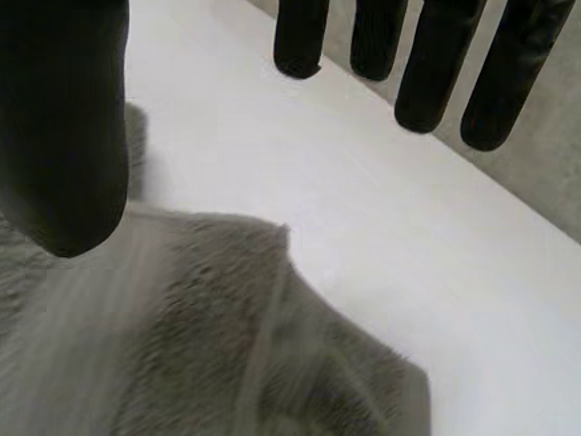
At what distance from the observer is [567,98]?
0.583m

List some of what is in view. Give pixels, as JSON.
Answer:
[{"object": "towel", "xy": [144, 392]}]

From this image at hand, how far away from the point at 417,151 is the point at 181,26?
0.356 m

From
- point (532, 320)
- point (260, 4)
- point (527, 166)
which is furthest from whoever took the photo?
point (260, 4)

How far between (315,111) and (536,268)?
0.997ft

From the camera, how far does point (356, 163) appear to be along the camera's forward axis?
0.572 m

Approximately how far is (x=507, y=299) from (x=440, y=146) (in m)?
0.267

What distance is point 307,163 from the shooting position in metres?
0.542

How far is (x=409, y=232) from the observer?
0.496 meters

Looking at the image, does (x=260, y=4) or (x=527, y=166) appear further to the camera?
(x=260, y=4)

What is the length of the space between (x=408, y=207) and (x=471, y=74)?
0.239 metres

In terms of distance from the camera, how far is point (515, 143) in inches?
24.82

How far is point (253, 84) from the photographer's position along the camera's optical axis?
63.7cm

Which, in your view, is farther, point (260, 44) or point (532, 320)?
point (260, 44)

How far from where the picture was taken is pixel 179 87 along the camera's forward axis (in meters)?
0.586

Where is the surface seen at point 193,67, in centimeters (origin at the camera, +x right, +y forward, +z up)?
(-11.7, 62.9, 18.2)

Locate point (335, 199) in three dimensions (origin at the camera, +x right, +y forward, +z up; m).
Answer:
(0.043, 0.503, 0.018)

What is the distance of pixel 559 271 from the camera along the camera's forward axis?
526mm
